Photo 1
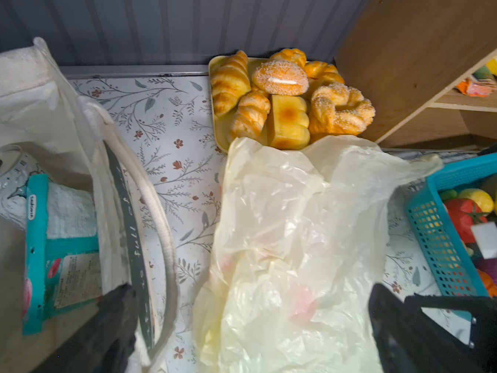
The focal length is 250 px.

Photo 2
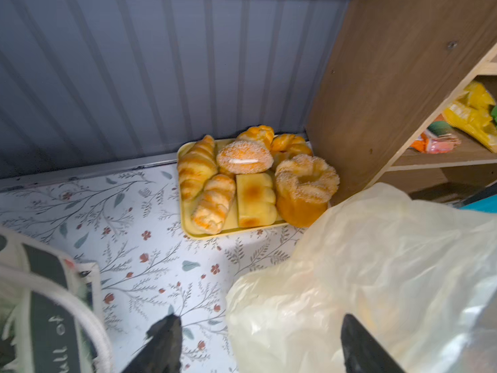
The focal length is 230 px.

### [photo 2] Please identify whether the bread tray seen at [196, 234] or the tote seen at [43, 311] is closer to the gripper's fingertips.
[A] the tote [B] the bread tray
A

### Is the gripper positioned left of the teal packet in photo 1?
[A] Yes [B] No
B

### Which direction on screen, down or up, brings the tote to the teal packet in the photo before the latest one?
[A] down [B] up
A

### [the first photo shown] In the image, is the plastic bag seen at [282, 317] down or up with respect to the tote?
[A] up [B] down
B

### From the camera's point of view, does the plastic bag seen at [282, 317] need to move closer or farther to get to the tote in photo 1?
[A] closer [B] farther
A

